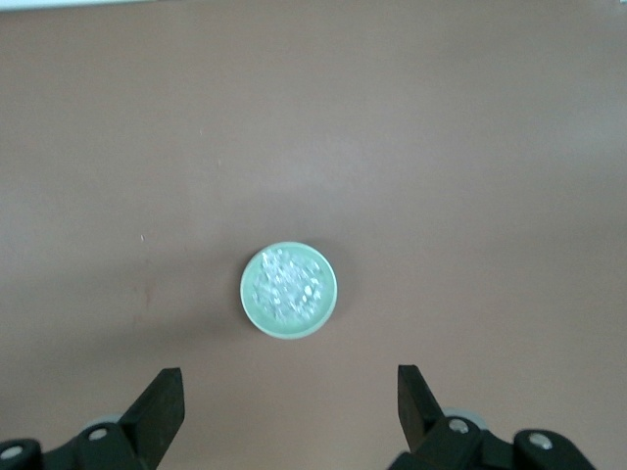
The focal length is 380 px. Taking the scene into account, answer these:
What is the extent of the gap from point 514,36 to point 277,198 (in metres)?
0.462

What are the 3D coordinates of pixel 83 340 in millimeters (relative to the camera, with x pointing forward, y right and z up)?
(551, -340, -152)

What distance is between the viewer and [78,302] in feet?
1.794

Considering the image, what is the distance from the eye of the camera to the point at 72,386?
554 mm

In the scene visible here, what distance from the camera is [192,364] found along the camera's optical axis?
57.5cm

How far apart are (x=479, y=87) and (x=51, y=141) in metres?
0.647

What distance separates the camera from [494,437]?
11.0 cm

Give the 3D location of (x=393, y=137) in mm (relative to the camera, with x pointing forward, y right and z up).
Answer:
(591, 121, 155)

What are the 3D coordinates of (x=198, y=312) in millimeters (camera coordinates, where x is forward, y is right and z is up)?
(571, -177, -115)

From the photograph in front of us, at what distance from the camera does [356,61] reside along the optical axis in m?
0.575

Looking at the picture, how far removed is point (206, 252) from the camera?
566 mm

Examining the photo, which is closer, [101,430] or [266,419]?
[101,430]

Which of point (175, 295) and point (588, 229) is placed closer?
point (175, 295)

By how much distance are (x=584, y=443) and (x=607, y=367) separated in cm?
14.3

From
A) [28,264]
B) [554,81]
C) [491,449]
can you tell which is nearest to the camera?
[491,449]

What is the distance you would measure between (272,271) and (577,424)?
0.613m

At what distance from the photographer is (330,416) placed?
610mm

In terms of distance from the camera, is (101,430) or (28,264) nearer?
(101,430)

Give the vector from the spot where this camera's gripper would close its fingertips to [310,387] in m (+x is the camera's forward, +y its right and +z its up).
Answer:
(0.438, 0.002, -0.180)

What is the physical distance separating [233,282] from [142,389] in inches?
8.33

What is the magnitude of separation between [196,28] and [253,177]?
0.227m

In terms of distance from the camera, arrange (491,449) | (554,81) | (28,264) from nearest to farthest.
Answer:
(491,449) < (28,264) < (554,81)

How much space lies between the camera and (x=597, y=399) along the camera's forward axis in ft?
2.207

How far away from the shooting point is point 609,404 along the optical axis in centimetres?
67.7

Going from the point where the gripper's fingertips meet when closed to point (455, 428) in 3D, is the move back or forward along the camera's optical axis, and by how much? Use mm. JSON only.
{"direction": "back", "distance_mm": 61}

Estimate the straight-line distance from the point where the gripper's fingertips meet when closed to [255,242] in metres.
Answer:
0.421

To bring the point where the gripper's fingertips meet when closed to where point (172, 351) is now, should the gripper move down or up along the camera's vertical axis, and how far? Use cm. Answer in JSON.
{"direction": "down", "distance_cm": 11.3}
